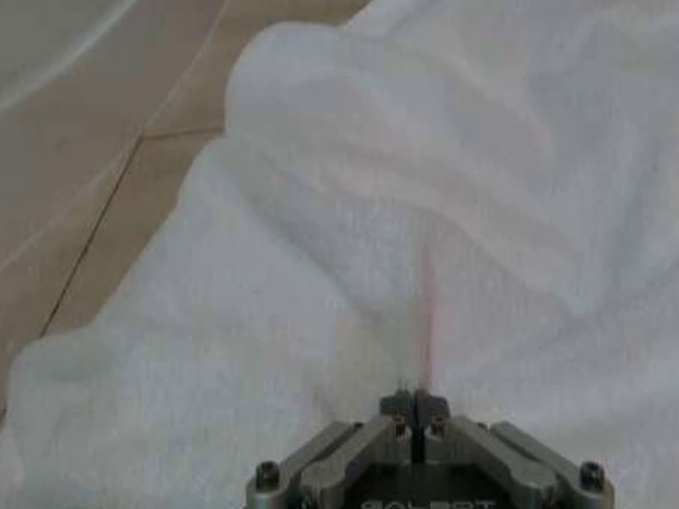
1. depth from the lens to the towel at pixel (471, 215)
The estimated depth of the towel at pixel (471, 215) from the camera is 30cm.
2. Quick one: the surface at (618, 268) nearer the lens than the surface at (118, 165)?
yes
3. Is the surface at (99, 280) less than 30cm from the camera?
no
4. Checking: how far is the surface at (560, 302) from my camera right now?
From the viewpoint of this photo, the surface at (560, 302) is 26cm away.
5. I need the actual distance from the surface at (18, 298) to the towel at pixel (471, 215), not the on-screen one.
A string stretched from the surface at (18, 298) to the towel at pixel (471, 215) would measure 39cm.
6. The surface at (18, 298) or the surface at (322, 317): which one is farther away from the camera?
Given the surface at (18, 298) and the surface at (322, 317), the farther one from the lens is the surface at (18, 298).
